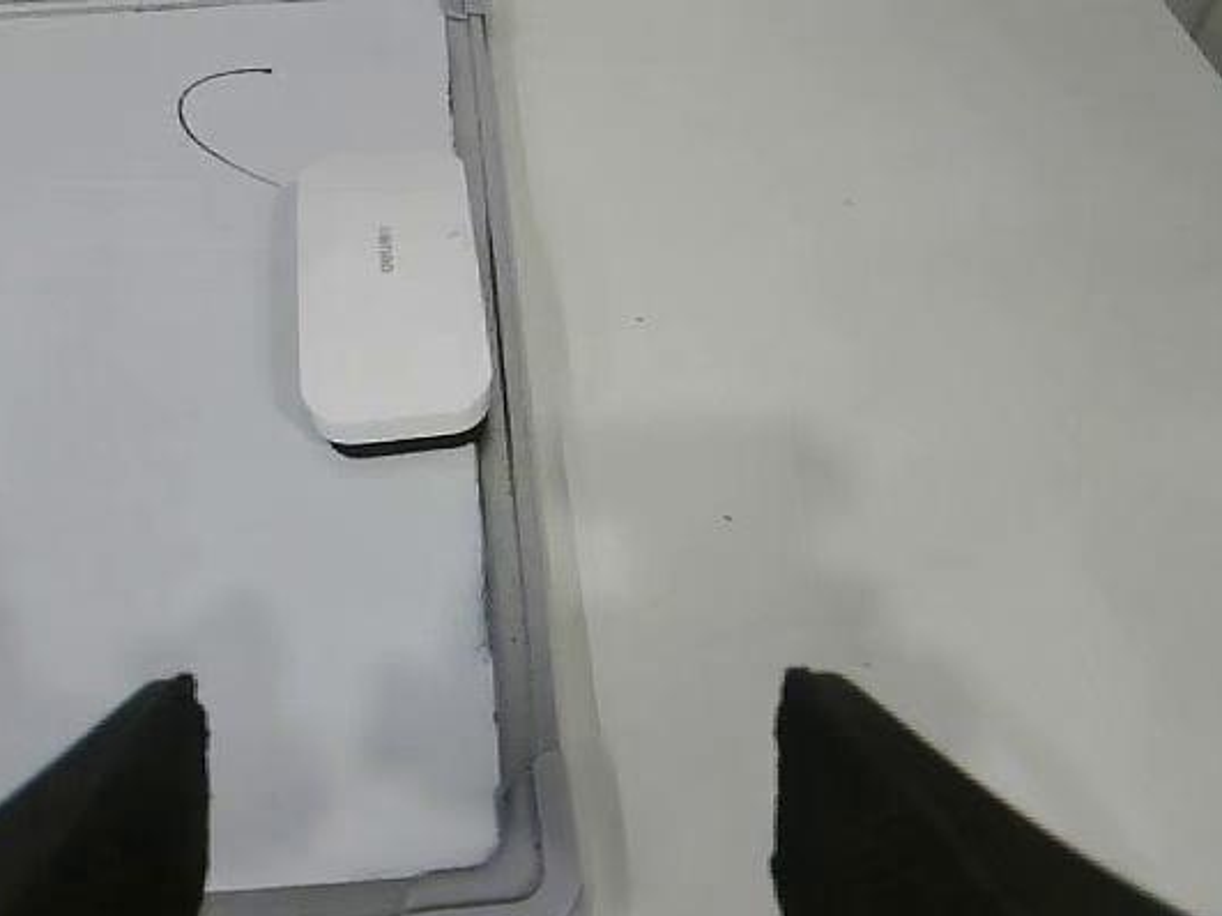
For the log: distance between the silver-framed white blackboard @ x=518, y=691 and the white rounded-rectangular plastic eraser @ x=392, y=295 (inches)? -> About 6.0 inches.
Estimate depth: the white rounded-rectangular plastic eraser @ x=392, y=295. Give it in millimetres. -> Roughly 395 millimetres from the viewpoint.
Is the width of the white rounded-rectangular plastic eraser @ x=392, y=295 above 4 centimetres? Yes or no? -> yes
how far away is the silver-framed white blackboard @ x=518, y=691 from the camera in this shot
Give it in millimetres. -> Estimated at 325 millimetres.
